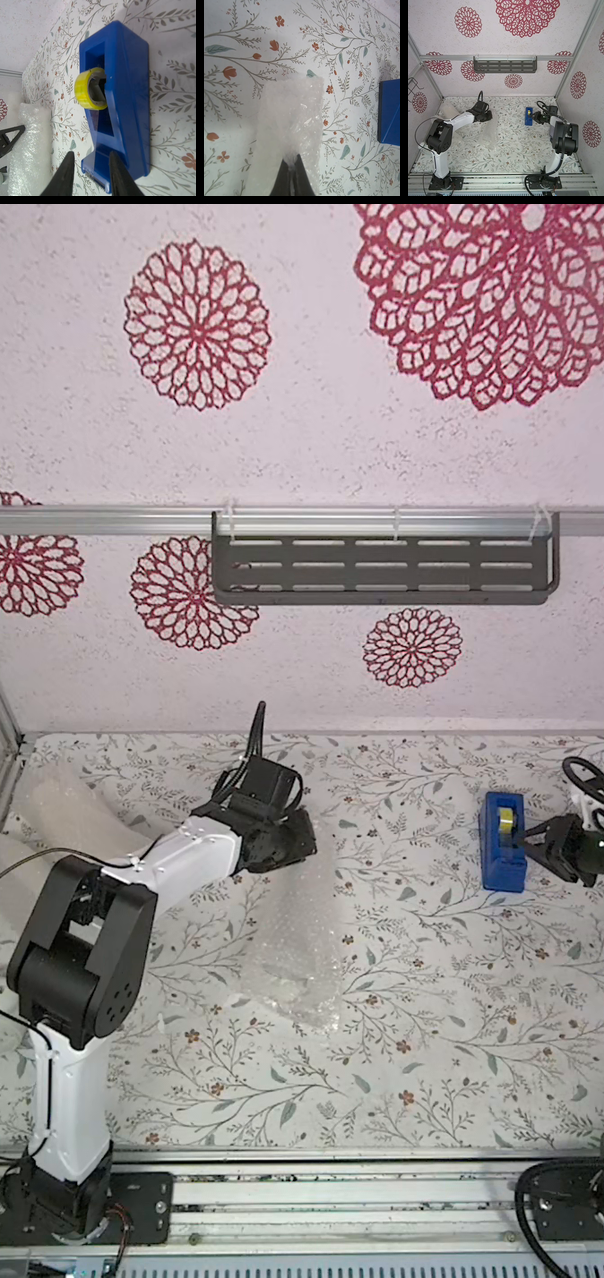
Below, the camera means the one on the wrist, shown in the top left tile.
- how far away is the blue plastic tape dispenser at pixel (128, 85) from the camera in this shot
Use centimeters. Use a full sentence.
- The camera is separated from the blue plastic tape dispenser at pixel (128, 85) by 10.4 centimeters.
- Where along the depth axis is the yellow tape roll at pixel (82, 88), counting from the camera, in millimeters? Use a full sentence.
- In this image, the depth of the yellow tape roll at pixel (82, 88) is roughly 105 millimeters.
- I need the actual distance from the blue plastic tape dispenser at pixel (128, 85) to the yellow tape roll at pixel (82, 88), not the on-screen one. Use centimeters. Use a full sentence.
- From the blue plastic tape dispenser at pixel (128, 85) to the yellow tape roll at pixel (82, 88) it is 4.4 centimeters.
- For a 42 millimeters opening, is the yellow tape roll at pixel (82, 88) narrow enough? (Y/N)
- Y
